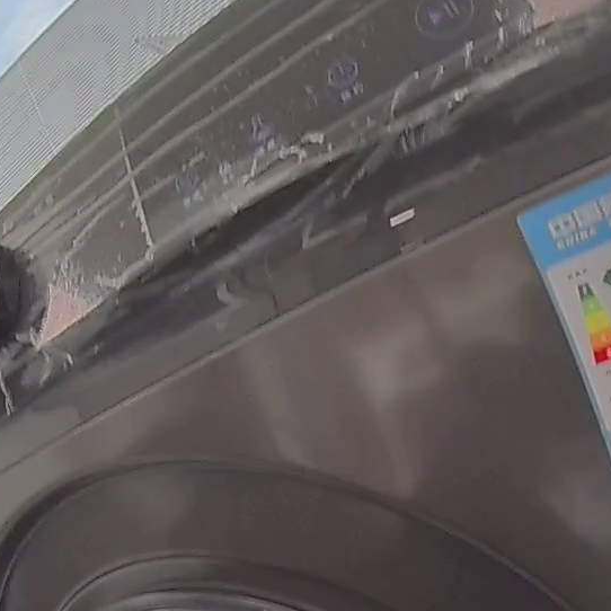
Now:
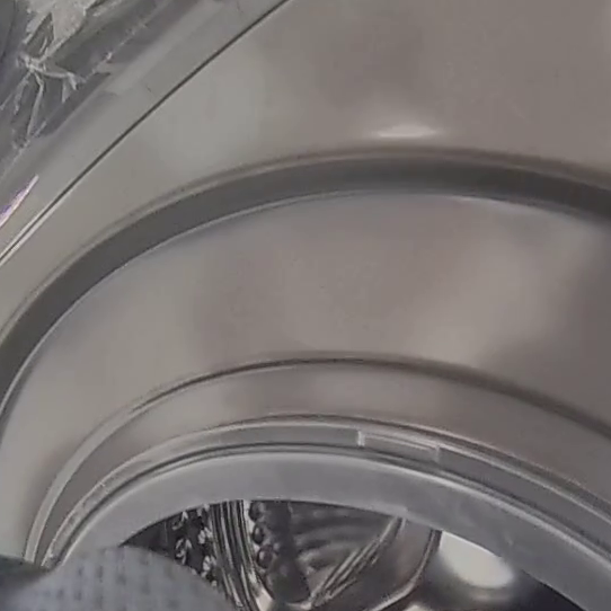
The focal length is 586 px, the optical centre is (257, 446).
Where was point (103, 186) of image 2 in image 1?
[94, 436]
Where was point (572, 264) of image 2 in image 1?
[383, 540]
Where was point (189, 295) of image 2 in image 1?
[157, 512]
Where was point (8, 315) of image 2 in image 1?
[27, 497]
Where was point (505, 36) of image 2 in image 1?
[348, 407]
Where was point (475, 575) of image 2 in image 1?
out of view
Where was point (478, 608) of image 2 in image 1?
out of view
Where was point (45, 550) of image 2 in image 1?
out of view
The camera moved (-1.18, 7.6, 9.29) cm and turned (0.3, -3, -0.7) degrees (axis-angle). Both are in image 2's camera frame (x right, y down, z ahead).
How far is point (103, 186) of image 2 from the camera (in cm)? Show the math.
Same point in image 1: (94, 436)
Lens distortion: too large to triangulate
Depth by eye ≈ 16.9 cm
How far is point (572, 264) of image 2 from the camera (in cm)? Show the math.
Same point in image 1: (383, 540)
Lens distortion: too large to triangulate
Depth by eye ≈ 11.5 cm
